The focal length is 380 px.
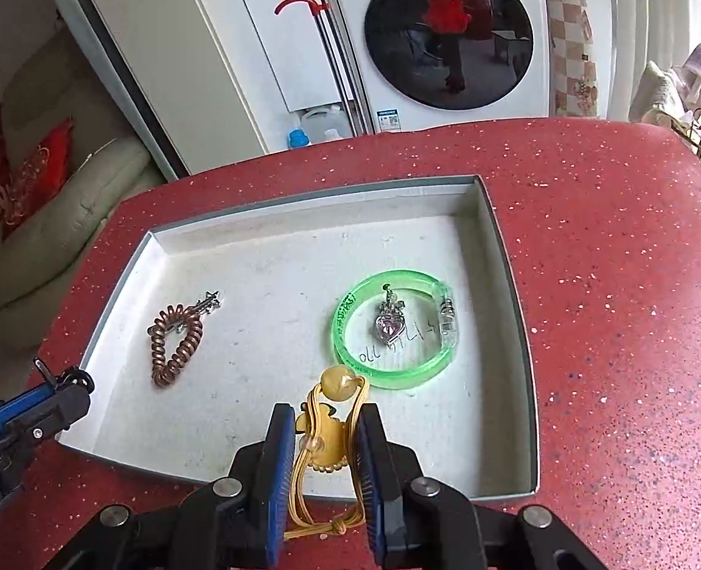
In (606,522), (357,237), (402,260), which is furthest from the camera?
(357,237)

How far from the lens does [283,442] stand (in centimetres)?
8.8

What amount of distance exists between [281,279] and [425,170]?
0.550 feet

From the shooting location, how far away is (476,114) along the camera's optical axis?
1.077 m

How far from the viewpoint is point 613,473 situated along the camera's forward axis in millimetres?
139

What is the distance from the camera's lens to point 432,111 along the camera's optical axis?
1.094m

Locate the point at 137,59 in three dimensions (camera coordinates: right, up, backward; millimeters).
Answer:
(-522, 596, -715)

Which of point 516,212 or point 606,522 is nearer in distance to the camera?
point 606,522

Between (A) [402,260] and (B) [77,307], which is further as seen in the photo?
(B) [77,307]

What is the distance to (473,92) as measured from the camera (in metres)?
1.019

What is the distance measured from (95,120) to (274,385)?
136.0cm

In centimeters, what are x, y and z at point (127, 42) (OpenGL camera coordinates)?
(-53.7, 63.3, -67.3)

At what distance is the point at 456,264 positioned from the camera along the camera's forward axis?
24.5cm

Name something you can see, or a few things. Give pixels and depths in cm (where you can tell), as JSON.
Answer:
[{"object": "heart pendant", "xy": [390, 316], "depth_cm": 22.1}, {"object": "tray", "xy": [509, 296], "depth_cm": 19.0}, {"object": "silver clip", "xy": [209, 303], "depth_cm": 26.8}, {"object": "yellow hair tie", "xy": [326, 430]}]

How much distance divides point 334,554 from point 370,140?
1.233 feet

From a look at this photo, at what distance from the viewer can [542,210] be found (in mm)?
267

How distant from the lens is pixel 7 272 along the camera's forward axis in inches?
31.61

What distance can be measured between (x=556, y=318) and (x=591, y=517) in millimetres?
119
